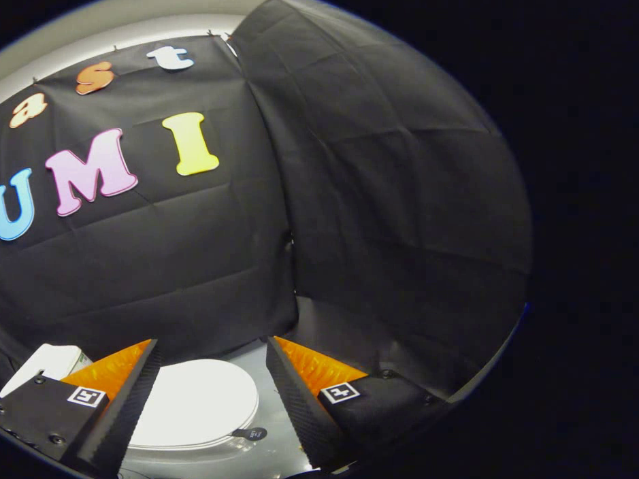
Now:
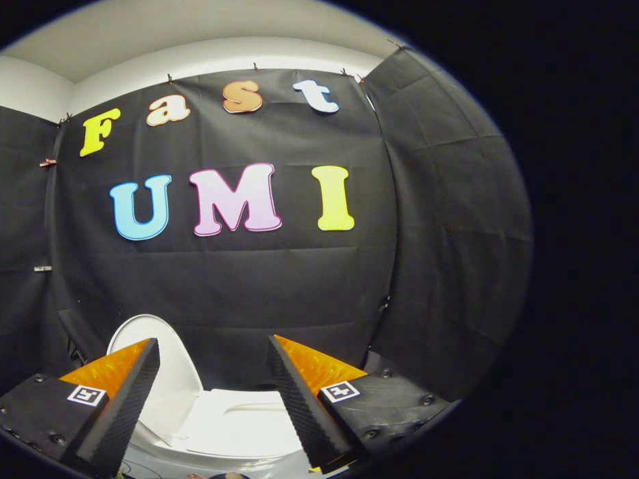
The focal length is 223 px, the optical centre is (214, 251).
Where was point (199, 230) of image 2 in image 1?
[61, 210]
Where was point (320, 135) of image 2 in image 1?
[173, 90]
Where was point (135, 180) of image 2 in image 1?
[3, 182]
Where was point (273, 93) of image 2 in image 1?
[126, 66]
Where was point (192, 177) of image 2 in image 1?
[47, 162]
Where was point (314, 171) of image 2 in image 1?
[165, 122]
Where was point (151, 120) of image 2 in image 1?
[14, 122]
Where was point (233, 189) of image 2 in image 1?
[84, 162]
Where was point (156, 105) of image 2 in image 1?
[19, 108]
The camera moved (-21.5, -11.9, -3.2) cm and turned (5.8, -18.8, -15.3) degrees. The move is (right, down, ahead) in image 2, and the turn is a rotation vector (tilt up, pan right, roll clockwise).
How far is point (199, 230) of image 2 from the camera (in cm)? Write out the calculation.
In image 1: (61, 210)
Lens distortion: too large to triangulate
Estimated depth ≈ 91.3 cm
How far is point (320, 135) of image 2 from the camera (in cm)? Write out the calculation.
In image 1: (173, 90)
Lens distortion: too large to triangulate
Estimated depth ≈ 77.9 cm
